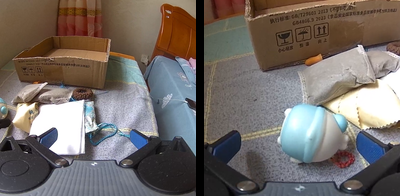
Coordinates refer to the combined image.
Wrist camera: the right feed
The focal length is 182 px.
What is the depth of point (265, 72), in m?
0.235
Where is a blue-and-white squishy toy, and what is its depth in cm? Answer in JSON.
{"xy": [314, 135], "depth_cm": 12.2}
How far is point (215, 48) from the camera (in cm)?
30.6
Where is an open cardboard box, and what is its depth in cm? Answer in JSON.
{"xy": [326, 23], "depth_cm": 21.7}
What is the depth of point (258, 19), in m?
0.188
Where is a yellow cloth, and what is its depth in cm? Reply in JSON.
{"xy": [372, 108], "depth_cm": 15.6}
